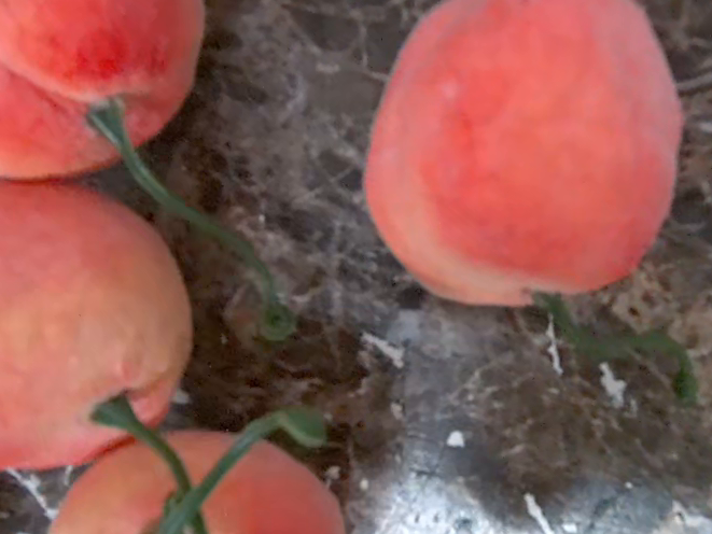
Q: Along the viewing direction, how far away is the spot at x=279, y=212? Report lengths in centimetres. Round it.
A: 13 centimetres.
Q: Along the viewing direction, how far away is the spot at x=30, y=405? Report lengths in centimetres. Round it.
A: 11 centimetres.
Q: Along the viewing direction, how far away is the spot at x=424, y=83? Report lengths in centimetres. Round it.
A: 9 centimetres.
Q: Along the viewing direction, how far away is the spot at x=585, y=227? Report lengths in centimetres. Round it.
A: 8 centimetres.
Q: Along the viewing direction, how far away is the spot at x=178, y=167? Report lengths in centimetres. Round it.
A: 13 centimetres.
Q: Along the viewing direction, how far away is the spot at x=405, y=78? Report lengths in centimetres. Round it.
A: 9 centimetres.
